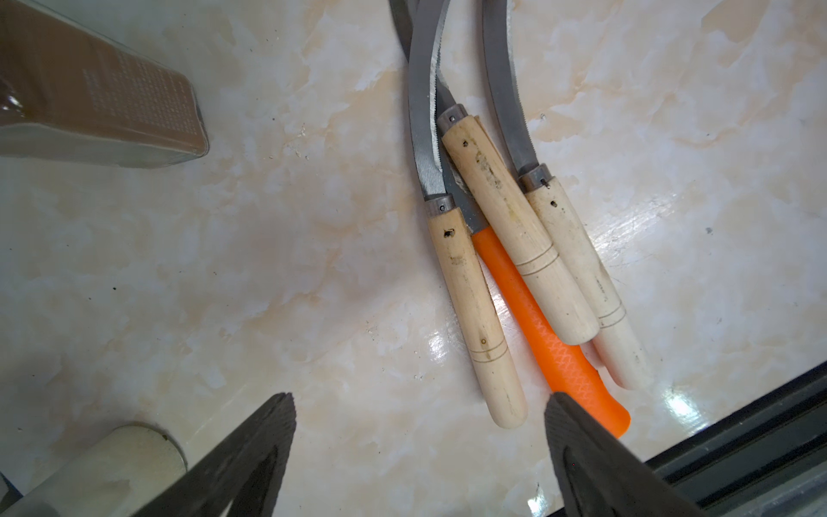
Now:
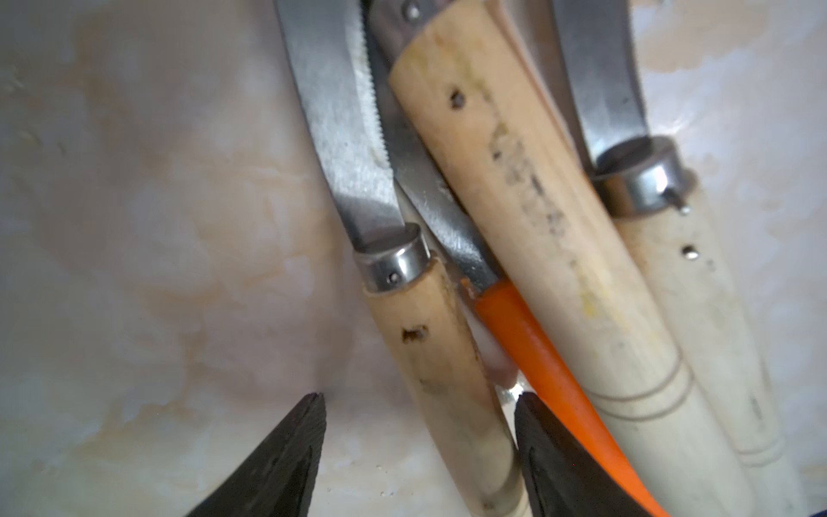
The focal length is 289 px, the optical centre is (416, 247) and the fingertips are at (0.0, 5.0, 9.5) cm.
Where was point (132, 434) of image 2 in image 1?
[283, 313]
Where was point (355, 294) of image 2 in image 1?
[417, 230]
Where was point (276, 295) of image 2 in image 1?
[379, 230]
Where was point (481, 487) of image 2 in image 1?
[479, 326]
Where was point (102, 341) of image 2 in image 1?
[289, 251]
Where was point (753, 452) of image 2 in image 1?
[606, 315]
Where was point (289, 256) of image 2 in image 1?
[389, 210]
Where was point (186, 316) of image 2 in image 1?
[334, 239]
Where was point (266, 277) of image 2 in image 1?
[376, 220]
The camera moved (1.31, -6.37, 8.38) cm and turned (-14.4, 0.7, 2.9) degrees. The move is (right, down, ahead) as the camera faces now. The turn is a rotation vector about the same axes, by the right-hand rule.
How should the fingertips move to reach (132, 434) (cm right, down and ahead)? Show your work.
Same point in image 1: (283, 313)
Lens distortion: small
With the camera's turn undone = (283, 313) rotated by (14.4, -0.7, -2.9) degrees = (284, 246)
Disparity in y = 246 - 434 = -188 px
Pixels from centre = 246 - 247 = -1 px
Depth = (focal length * move down - pixels from centre * move ahead) / disparity = (289 * (-6.37) - (-1) * 8.38) / (-188) = (-1840.93 - (-8.38)) / (-188) = -1832.55 / (-188) = 9.7 cm
Right of the camera ~ -9.6 cm
Down from the camera ~ 5.9 cm
From the fingertips = (right, down, depth) - fingertips = (-9.6, 5.9, 9.7) - (0.0, 5.0, 9.5) = (-9.6, 0.9, 0.2) cm
Between the fingers? no
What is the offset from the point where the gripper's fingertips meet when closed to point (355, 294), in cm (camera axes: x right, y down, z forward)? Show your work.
Same point in image 1: (417, 230)
Lens distortion: small
With the camera's turn undone = (417, 230) rotated by (14.4, -0.7, -2.9) degrees = (411, 154)
Disparity in y = 154 - 294 = -140 px
Pixels from centre = 154 - 247 = -93 px
Depth = (focal length * move down - pixels from centre * move ahead) / disparity = (289 * (-6.37) - (-93) * 8.38) / (-140) = (-1840.93 - (-779.34)) / (-140) = -1061.59 / (-140) = 7.6 cm
Right of the camera = (x - centre x) * depth / focal length = (355 - 416) * 7.6 / 289 = -1.6 cm
Down from the camera = (y - centre y) * depth / focal length = (294 - 247) * 7.6 / 289 = 1.2 cm
From the fingertips = (right, down, depth) - fingertips = (-1.6, 1.2, 7.6) - (0.0, 5.0, 9.5) = (-1.6, -3.8, -1.9) cm
Between the fingers? no
